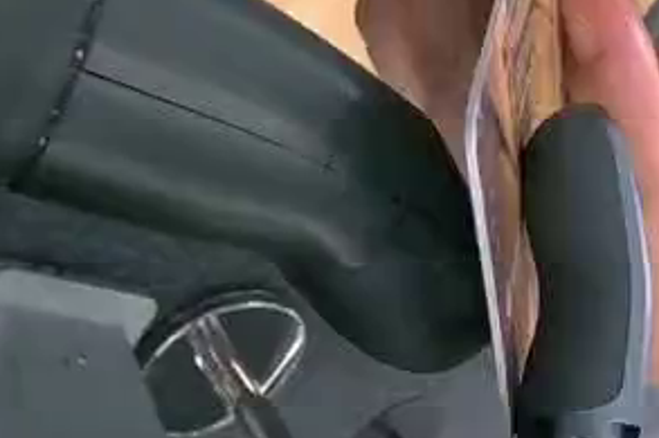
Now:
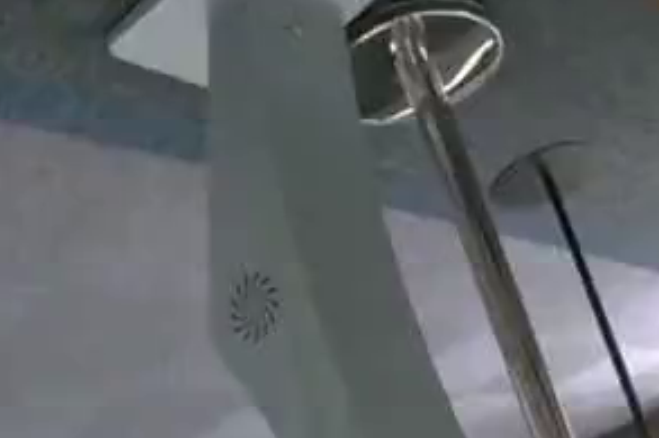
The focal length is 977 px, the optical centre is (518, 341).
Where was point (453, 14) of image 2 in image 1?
[246, 307]
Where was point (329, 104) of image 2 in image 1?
[126, 425]
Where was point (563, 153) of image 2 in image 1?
[405, 413]
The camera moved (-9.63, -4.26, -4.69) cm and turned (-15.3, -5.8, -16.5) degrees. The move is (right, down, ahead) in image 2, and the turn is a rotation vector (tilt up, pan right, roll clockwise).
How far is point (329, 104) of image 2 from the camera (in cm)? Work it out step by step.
Same point in image 1: (126, 425)
Lens distortion: small
Corrected for the turn = (126, 425) rotated by (15.3, 5.8, 16.5) degrees = (257, 66)
Disparity in x = 257 - 329 = -72 px
Pixels from centre = 257 - 518 = -261 px
Depth = (focal length * move right - pixels from centre * move ahead) / disparity = (977 * (-9.63) - (-261) * (-4.69)) / (-72) = (-9408.51 - 1224.09) / (-72) = -10632.6 / (-72) = 147.7 cm
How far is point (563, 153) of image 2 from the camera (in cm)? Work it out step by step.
Same point in image 1: (405, 413)
Lens distortion: small
Corrected for the turn = (405, 413) rotated by (15.3, 5.8, 16.5) degrees = (524, 132)
Disparity in x = 524 - 563 = -39 px
Pixels from centre = 524 - 518 = 6 px
Depth = (focal length * move right - pixels from centre * move ahead) / disparity = (977 * (-9.63) - 6 * (-4.69)) / (-39) = (-9408.51 - (-28.14)) / (-39) = -9380.37 / (-39) = 240.5 cm
